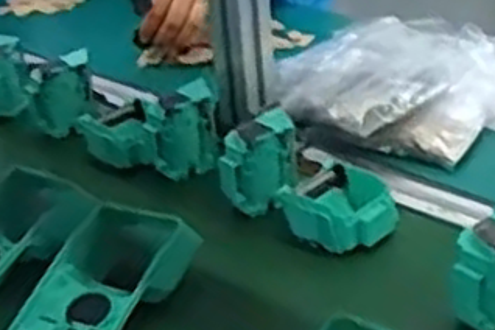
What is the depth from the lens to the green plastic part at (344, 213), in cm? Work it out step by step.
Edges: (293, 235), (387, 187)
Real size across the view ≈ 8.7 cm
Size in the image = √((387 − 293)² + (235 − 187)²) = 106 px
Focal length ≈ 1020 px
Depth = focal length × real size ÷ size in the image = 1020 × 8.7 ÷ 106 = 83.7 cm
